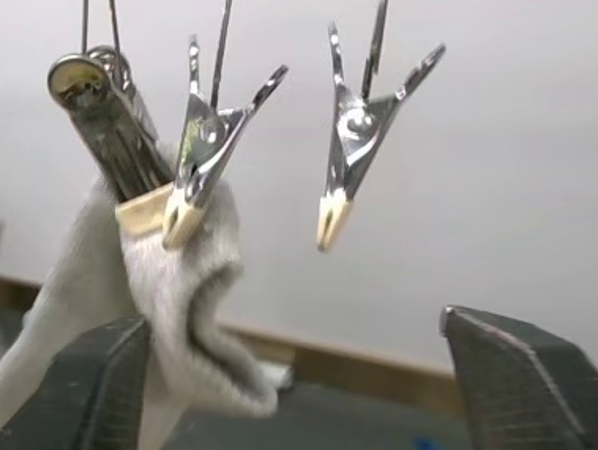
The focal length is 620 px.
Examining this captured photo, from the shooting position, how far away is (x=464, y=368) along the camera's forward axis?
0.10 meters

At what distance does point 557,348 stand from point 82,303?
15.8 cm

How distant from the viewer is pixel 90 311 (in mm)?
201

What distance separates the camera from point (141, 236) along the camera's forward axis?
0.18 m

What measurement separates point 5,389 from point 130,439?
160 mm

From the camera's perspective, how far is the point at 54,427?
0.216ft

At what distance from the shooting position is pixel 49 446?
0.06 m

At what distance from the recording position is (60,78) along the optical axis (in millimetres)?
165

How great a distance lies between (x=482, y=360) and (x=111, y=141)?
0.408 feet

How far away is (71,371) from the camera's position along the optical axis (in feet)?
0.25

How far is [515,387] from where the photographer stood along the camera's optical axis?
0.08 m

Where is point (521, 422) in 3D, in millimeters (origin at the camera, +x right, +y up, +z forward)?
(28, -25, 80)

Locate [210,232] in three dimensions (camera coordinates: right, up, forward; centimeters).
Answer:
(-2.5, -0.2, 17.3)

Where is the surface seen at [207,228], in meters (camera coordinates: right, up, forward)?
(-0.026, -0.001, 0.174)

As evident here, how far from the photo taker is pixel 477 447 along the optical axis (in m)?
0.09
